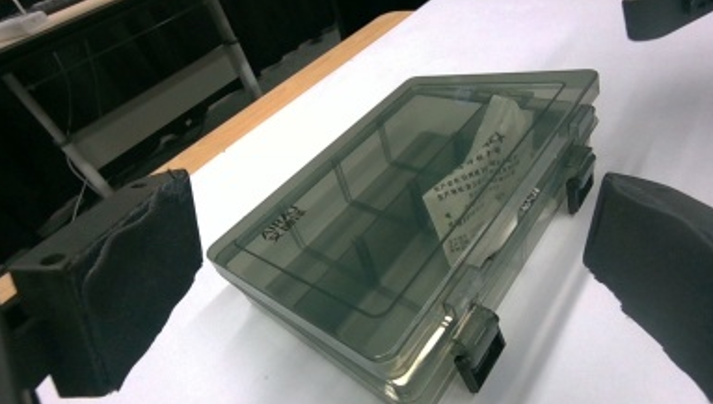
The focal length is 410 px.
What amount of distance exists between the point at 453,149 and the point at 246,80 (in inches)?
68.84

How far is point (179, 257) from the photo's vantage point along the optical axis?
84mm

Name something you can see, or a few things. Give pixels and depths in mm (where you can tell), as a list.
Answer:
- white printed sachet [471, 190]: 216 mm
- box [378, 222]

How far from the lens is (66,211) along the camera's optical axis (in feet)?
5.827

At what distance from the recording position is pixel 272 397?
0.649ft

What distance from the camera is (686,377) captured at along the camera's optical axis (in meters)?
0.156

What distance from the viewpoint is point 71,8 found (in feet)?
3.377

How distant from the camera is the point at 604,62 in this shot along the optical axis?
0.348 metres

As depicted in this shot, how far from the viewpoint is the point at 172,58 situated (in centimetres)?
178.4

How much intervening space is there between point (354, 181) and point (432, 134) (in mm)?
82

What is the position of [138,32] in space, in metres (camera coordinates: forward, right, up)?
(1.661, -0.893, 0.695)

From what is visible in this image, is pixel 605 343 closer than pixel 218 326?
Yes

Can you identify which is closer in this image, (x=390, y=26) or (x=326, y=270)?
(x=326, y=270)

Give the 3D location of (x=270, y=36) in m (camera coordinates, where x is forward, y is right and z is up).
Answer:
(2.231, -0.472, 0.913)

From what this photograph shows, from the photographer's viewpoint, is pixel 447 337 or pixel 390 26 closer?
pixel 447 337

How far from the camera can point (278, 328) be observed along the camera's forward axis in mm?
228

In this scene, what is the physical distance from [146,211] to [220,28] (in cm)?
188.0

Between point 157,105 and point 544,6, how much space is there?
156.0cm
